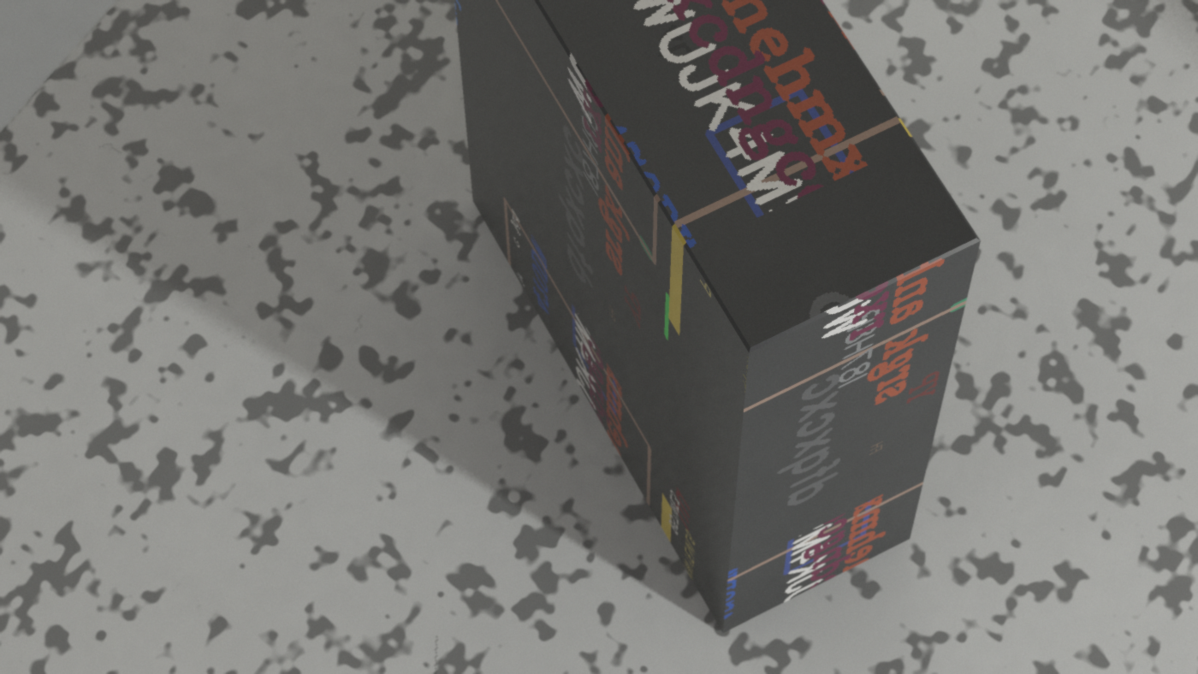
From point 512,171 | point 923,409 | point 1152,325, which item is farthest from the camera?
point 1152,325

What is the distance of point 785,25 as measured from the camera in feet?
2.45

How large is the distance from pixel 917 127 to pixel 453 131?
147mm

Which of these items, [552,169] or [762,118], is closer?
[762,118]

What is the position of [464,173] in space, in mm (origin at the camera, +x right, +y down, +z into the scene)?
(-42, -52, 949)

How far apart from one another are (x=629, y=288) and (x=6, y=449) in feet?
0.73

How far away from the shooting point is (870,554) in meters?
0.89

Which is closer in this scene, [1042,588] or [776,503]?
[776,503]

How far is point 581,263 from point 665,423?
5.1cm

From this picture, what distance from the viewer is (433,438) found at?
0.91m

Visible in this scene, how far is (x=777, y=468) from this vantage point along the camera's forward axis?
2.575 ft

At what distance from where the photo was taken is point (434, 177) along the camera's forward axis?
948mm

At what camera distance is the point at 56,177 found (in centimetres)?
94.9

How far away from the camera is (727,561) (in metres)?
0.83

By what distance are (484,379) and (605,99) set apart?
198 mm

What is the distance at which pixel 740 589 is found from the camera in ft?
2.81

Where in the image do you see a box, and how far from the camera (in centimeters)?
(726, 268), 71.7 centimeters

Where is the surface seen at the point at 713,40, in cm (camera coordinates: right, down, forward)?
(2.8, -7.3, 74.4)
